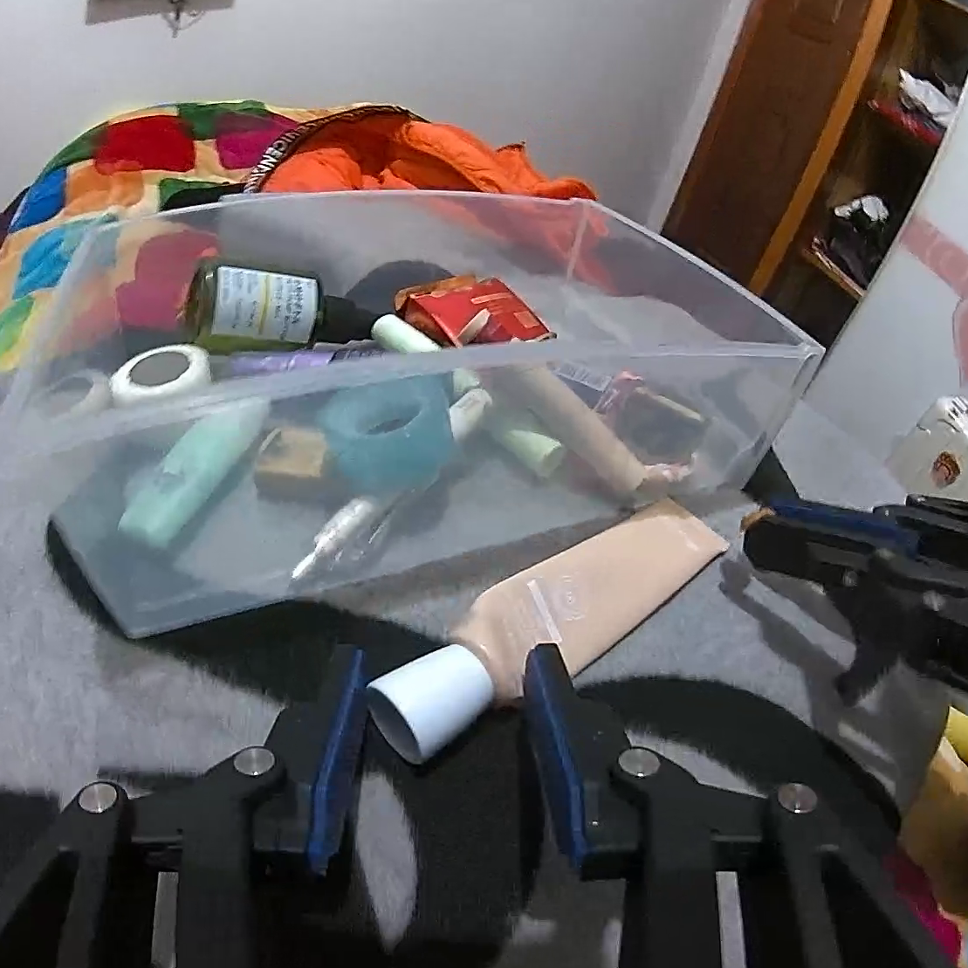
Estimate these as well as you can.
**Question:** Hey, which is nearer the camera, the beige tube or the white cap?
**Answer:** white cap

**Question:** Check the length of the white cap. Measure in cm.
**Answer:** 2.9

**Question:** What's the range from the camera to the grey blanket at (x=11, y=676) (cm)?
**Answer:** 11.0

